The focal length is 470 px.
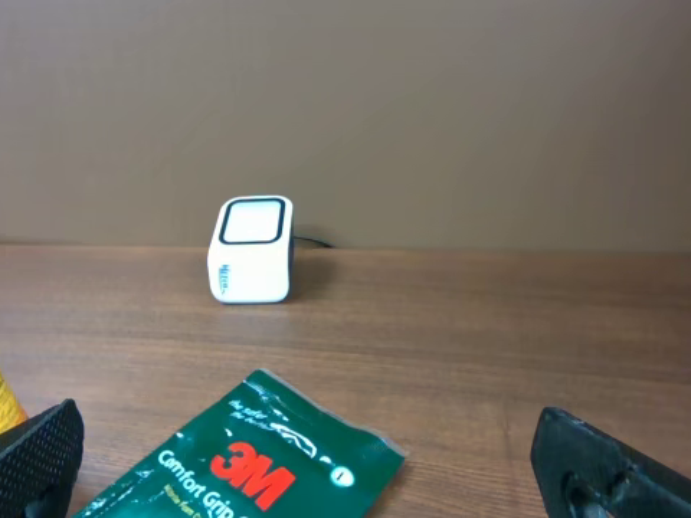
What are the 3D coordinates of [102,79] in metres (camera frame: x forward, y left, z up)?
(0.582, 0.317, 0.234)

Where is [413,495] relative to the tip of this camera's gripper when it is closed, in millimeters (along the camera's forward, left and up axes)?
(200, -50, -113)

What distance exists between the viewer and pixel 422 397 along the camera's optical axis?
37.5 cm

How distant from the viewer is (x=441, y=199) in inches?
23.78

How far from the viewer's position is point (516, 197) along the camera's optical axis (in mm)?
593

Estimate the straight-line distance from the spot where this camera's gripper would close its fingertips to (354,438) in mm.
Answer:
242

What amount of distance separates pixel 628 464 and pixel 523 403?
31.9cm

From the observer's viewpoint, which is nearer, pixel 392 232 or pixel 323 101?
pixel 323 101

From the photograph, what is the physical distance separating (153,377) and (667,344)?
45.6 cm

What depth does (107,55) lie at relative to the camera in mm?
568

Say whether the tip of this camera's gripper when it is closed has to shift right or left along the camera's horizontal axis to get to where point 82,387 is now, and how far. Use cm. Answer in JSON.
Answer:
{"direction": "left", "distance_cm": 22.3}

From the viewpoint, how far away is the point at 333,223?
0.636 meters

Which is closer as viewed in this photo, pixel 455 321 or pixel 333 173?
pixel 455 321

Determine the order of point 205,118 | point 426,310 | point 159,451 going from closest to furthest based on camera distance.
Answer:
point 159,451
point 426,310
point 205,118

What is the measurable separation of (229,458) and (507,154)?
1.502 ft

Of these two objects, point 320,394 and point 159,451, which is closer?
point 159,451

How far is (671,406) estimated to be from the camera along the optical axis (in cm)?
36.2

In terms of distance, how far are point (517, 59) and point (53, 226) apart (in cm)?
68.6

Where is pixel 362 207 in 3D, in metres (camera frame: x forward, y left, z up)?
(0.621, -0.021, 0.067)

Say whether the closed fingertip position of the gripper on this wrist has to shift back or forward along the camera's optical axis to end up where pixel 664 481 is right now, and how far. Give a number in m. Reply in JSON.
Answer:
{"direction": "back", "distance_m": 0.027}

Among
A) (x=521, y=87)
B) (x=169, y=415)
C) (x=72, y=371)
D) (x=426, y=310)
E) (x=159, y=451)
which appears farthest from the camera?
(x=521, y=87)

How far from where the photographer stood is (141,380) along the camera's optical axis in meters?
0.399

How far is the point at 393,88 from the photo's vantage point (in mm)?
550

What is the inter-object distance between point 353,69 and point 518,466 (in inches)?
17.24

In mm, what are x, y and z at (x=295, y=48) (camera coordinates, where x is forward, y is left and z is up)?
(541, 59, 247)

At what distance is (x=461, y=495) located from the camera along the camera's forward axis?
295mm

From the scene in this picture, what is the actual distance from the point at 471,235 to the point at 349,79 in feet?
0.820
